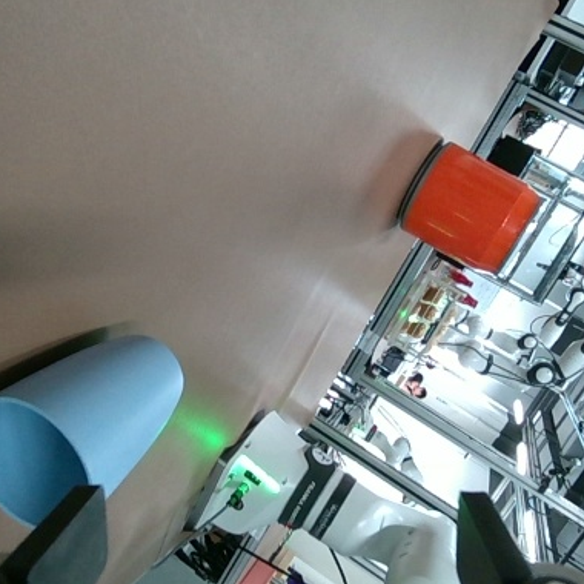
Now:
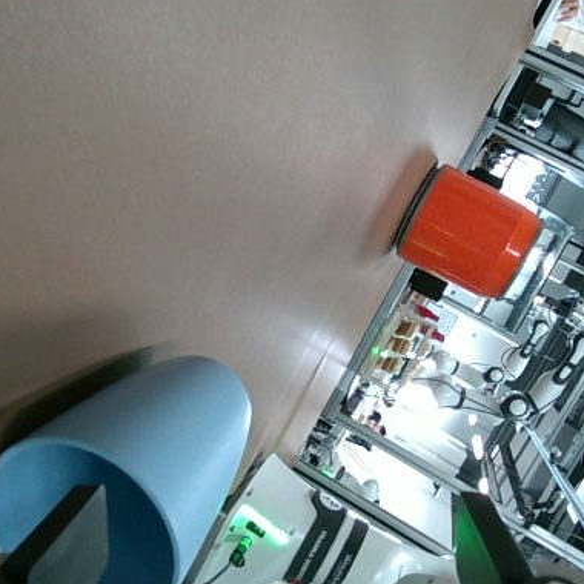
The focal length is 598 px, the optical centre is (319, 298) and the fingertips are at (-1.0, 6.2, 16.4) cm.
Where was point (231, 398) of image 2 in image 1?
[157, 372]
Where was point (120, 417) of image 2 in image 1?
[63, 384]
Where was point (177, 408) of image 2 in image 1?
[110, 378]
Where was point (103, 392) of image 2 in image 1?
[59, 363]
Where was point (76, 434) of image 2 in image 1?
[25, 395]
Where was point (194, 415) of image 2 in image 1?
[123, 385]
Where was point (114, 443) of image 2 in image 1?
[55, 405]
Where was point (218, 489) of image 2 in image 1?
[135, 445]
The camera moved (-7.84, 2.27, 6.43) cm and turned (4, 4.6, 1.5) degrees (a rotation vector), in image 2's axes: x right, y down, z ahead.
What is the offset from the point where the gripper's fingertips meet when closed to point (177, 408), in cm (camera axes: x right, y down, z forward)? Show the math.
In image 1: (110, 378)
Lens distortion: small
Corrected for the turn = (110, 378) rotated by (-4, -4.6, -1.5) degrees = (54, 431)
Disparity in x = 54 - 177 = -123 px
Pixels from centre = 54 - 319 = -265 px
Depth = (focal length * move right - pixels from centre * move ahead) / disparity = (598 * (-7.84) - (-265) * 6.43) / (-123) = (-4688.32 - (-1703.95)) / (-123) = -2984.37 / (-123) = 24.3 cm
Right of the camera = (x - centre x) * depth / focal length = (177 - 319) * 24.3 / 598 = -5.8 cm
Down from the camera = (y - centre y) * depth / focal length = (408 - 298) * 24.3 / 598 = 4.5 cm
Offset = (right, down, depth) - fingertips = (-5.8, 4.5, 24.3) - (-1.0, 6.2, 16.4) = (-4.8, -1.7, 7.9) cm
Is that point where the fingertips would close? no
